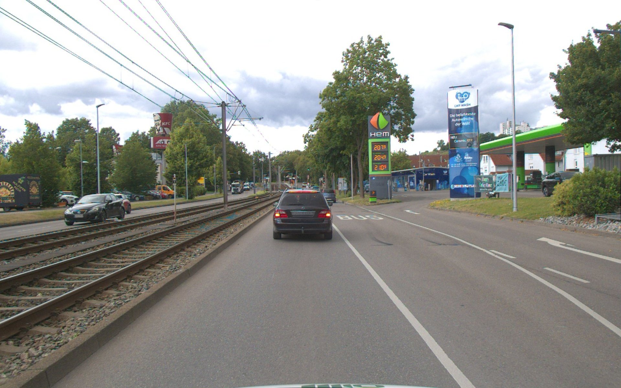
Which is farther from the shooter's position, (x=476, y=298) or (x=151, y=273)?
(x=151, y=273)

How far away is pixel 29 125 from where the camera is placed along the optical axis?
153ft

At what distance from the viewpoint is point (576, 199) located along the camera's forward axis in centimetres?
1753

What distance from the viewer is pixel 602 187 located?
55.1ft

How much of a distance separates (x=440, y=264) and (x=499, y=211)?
15.3m

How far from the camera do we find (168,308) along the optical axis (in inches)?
267

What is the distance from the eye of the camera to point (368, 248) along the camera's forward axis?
13846 mm

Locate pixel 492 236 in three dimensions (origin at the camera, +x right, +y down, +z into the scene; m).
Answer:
(5.55, 1.35, 16.35)

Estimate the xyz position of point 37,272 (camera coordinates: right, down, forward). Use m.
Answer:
(-5.09, 1.43, 9.57)

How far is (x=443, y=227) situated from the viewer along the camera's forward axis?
20.7 metres

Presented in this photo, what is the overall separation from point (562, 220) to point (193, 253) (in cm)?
1314

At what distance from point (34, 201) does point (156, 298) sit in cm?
3968

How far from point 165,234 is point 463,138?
2503cm

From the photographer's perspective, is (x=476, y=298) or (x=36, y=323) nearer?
(x=36, y=323)

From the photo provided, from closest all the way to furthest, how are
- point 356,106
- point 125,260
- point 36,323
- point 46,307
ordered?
point 36,323 < point 46,307 < point 125,260 < point 356,106

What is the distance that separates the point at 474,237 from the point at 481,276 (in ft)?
23.2

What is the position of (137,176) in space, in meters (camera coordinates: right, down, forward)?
(-25.77, -2.04, 75.63)

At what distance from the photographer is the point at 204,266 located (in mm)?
10146

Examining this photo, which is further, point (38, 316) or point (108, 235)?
point (108, 235)

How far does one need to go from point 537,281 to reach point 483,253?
143 inches

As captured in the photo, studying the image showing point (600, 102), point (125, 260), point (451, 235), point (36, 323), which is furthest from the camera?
point (600, 102)

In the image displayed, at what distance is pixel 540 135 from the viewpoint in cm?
4646

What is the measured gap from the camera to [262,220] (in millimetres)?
24791
